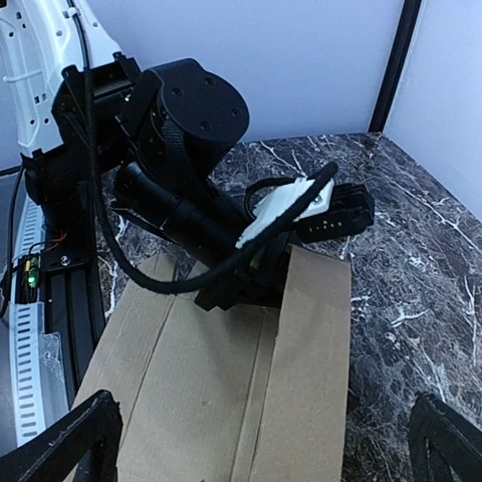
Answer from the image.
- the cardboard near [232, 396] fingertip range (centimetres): 18.7
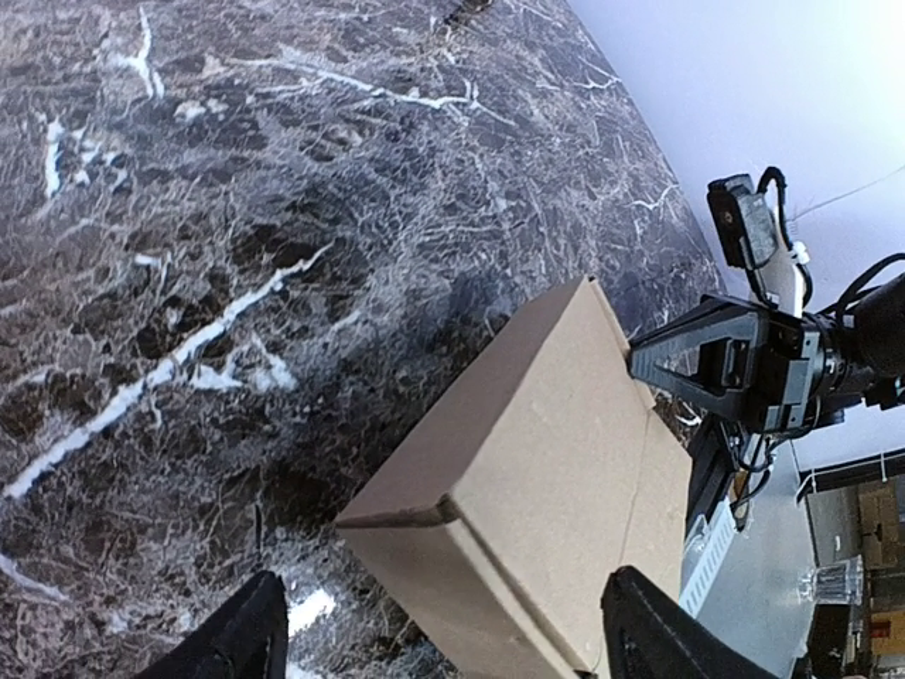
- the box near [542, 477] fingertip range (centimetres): 6.6
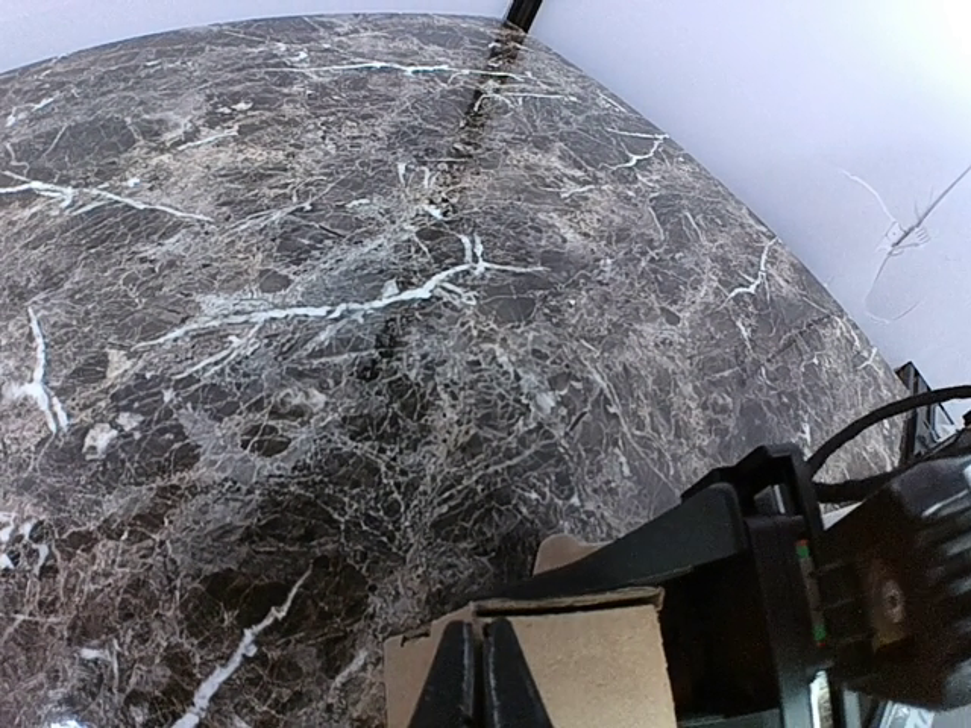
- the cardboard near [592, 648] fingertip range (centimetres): 2.6
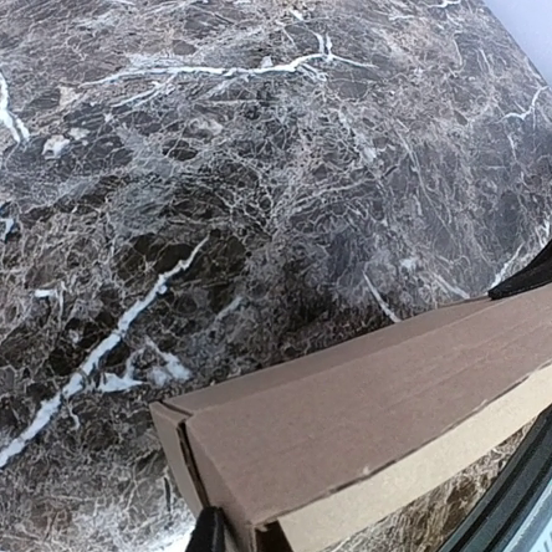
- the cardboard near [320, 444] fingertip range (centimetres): 2.8
